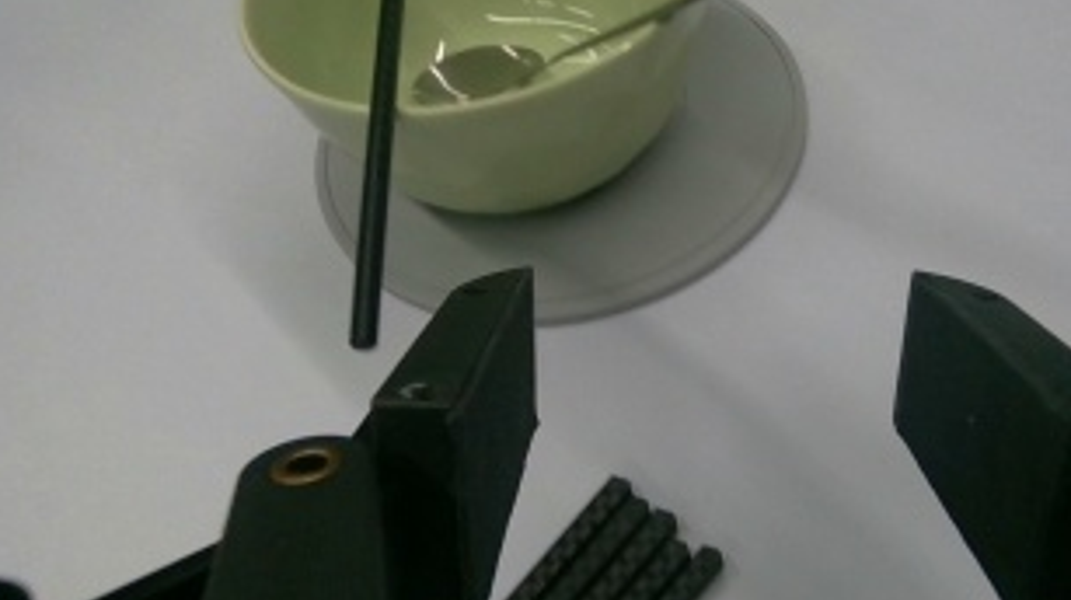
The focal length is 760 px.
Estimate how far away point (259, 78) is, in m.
0.282
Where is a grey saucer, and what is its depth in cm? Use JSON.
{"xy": [615, 245], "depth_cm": 21.7}
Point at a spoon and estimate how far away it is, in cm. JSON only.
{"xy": [490, 68], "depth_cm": 24.4}
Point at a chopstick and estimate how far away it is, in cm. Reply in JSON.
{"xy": [382, 64], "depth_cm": 16.4}
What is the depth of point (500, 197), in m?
0.197
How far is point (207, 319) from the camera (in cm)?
22.1
